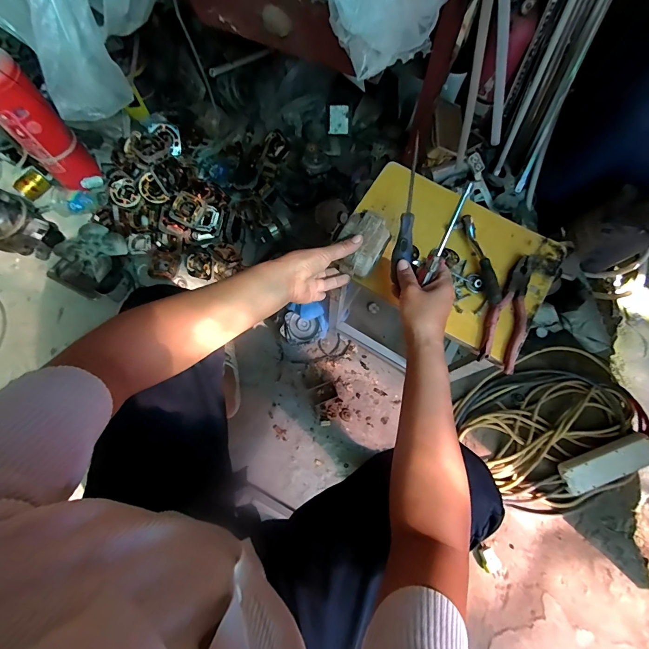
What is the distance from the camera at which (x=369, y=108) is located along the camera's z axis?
3.754 ft

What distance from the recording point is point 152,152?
95.0 centimetres

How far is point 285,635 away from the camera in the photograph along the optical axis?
0.268 meters

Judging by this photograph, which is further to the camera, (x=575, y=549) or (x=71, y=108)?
(x=575, y=549)

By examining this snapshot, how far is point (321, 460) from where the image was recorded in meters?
0.879

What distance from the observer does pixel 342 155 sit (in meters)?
1.140

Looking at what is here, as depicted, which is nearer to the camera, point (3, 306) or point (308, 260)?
point (308, 260)

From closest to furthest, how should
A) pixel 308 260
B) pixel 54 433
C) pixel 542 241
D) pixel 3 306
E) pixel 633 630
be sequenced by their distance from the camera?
pixel 54 433
pixel 308 260
pixel 542 241
pixel 633 630
pixel 3 306

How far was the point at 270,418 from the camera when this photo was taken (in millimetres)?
910

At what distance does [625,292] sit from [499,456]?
62.4cm

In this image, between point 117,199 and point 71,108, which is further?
point 117,199

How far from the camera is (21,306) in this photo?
98.8 centimetres

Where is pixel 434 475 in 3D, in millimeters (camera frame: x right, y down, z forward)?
(114, 156, 362)

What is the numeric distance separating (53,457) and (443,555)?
0.337 m

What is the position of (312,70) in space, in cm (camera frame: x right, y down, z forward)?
(-3.6, -77.6, 107.2)

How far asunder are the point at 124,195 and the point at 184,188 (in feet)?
0.558

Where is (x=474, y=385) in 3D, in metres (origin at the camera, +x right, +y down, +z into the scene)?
(0.391, 0.160, 0.915)

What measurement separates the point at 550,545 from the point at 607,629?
0.585 feet

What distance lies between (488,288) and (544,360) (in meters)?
0.565

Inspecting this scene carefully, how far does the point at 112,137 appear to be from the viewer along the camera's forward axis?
3.723 feet

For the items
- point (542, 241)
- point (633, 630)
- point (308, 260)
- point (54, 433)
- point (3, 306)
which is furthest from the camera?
point (3, 306)

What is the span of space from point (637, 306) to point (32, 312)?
1766 mm

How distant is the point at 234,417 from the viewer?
912 millimetres
